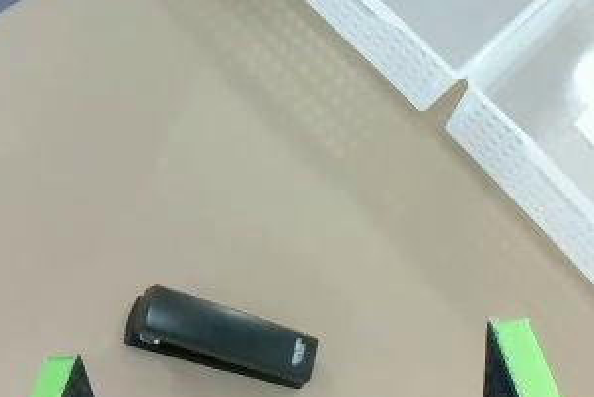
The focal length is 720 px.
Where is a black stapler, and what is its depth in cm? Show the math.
Pixel: (222, 338)
Endpoints: (131, 312), (313, 362)
Apparent span = sqrt((313 - 131)^2 + (362 - 312)^2) = 189 px
True span: about 11.6 cm
Distance = focal length * true span / apparent span = 720 * 11.6 / 189 = 44.2 cm
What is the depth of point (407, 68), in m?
0.530
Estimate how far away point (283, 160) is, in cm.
52.3
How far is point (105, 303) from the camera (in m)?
0.461
